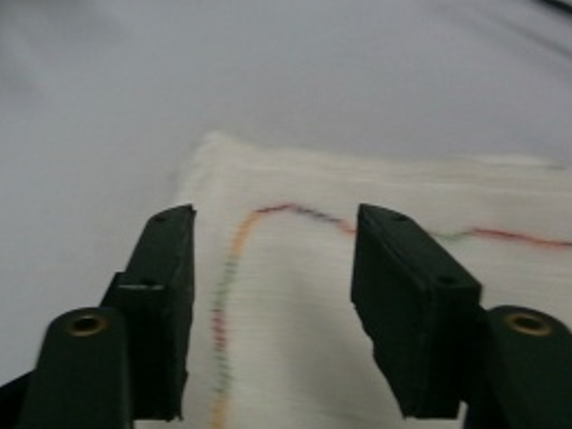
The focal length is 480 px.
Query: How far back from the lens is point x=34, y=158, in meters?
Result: 0.195 meters, roughly.
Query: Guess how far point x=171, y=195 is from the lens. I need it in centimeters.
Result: It's about 18.2 centimeters away.
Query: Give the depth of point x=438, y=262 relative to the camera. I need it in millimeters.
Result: 80 millimeters or so.
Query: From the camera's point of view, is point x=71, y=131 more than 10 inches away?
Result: No.
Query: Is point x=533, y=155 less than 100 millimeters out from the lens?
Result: No.
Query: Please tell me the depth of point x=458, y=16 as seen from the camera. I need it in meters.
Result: Point x=458, y=16 sits about 0.237 meters away.
